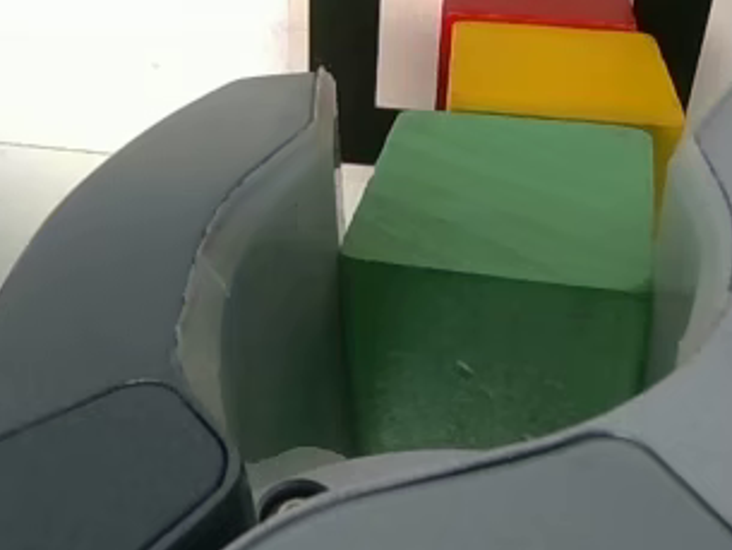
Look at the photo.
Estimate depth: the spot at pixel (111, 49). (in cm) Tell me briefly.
The spot at pixel (111, 49) sits 24.6cm from the camera.

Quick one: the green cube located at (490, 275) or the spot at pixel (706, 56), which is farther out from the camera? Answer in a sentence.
In this photo, of the spot at pixel (706, 56) and the green cube located at (490, 275), the more distant one is the spot at pixel (706, 56).

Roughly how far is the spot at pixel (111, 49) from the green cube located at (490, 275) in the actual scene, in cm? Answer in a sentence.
In the real scene, the spot at pixel (111, 49) and the green cube located at (490, 275) are separated by 16.8cm, point to point.

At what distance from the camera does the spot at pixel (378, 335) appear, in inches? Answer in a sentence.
From where the picture was taken, the spot at pixel (378, 335) is about 4.7in away.

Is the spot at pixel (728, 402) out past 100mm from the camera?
No.

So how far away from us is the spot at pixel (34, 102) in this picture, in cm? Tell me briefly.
The depth of the spot at pixel (34, 102) is 25.8cm.

